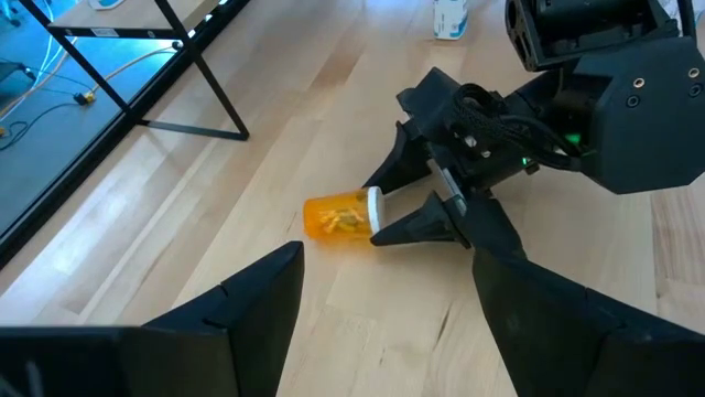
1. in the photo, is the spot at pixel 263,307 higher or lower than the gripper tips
In the photo, the spot at pixel 263,307 appears lower than the gripper tips.
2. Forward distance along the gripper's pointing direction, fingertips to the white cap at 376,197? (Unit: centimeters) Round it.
Looks like 19cm.
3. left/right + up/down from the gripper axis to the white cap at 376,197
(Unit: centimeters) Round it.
Move the gripper 1cm to the right and 4cm down.
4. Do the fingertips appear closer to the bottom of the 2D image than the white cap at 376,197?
Yes.
